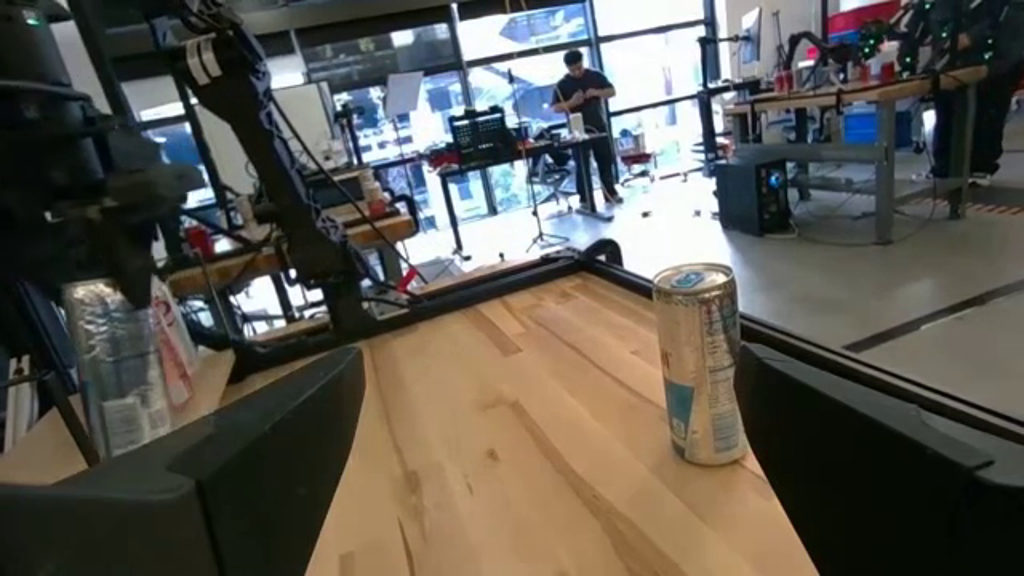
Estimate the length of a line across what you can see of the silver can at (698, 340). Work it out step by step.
True size: about 14.0 cm
Endpoints: (692, 264), (709, 465)
Size in the image = sqrt((709 - 692)^2 + (465 - 264)^2) = 202 px
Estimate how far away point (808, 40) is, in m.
3.079
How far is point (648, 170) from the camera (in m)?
4.606
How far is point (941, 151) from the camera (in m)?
2.885
